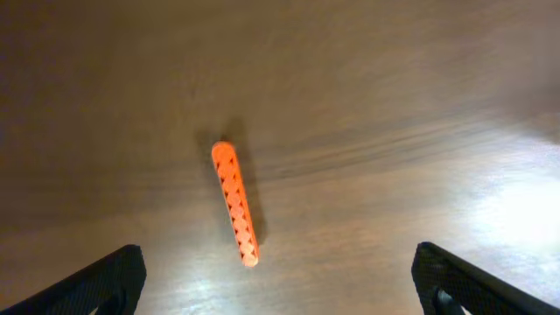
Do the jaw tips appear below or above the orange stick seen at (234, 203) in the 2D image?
below
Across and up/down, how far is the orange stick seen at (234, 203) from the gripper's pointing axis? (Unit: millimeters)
left 41 mm; down 71 mm
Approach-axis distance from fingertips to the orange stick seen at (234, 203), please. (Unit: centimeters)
approximately 13.2 cm
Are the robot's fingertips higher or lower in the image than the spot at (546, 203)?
lower
